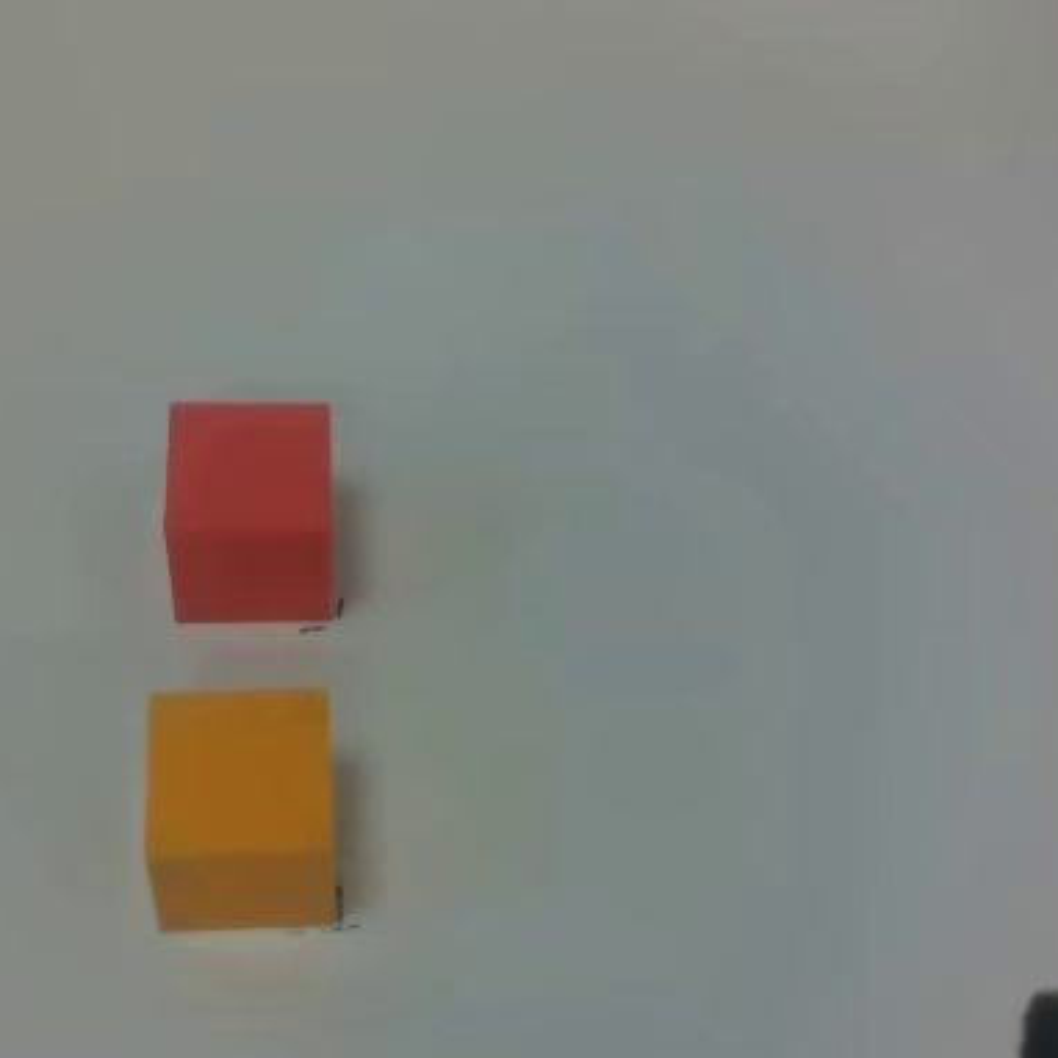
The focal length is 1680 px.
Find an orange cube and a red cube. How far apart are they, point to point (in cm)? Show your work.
Orange cube: pixel (242, 804), depth ≈ 36.5 cm
Red cube: pixel (247, 510), depth ≈ 41.1 cm
Difference across the image ≈ 6.8 cm
Depth difference = 41.1 - 36.5 = 4.6 cm
Total distance = sqrt(difference across the image^2 + depth difference^2) = sqrt(6.8^2 + 4.6^2) = 8.2 cm
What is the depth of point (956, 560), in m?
0.461
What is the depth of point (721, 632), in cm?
44.4
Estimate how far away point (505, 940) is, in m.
0.391
